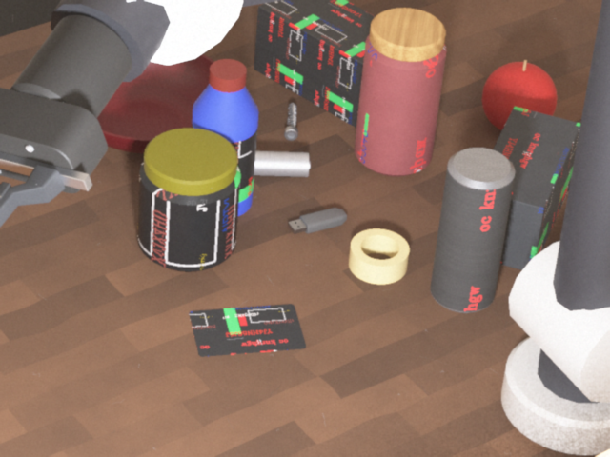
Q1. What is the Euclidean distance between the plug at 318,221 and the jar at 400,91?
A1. Just about 0.13 meters.

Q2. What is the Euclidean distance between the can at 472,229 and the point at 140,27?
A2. Just about 0.47 meters.

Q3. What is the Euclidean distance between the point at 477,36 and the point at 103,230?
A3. Just about 0.47 meters.

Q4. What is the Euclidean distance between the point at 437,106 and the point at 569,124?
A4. Just about 0.11 meters.

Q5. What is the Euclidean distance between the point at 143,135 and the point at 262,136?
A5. Just about 0.11 meters.

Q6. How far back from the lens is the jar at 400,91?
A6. Approximately 1.87 meters.

